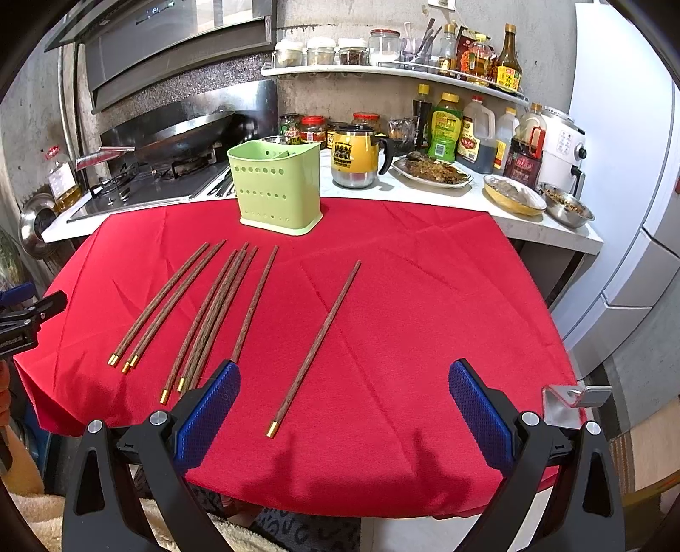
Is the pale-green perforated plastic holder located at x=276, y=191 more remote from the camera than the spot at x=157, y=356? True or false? True
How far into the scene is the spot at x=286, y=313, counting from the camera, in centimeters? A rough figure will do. 30 cm
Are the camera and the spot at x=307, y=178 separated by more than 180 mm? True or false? True
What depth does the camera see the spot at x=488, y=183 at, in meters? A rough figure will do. 0.53 m
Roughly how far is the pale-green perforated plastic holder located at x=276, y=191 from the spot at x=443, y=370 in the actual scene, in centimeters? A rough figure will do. 32 cm
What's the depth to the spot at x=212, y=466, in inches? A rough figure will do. 7 in
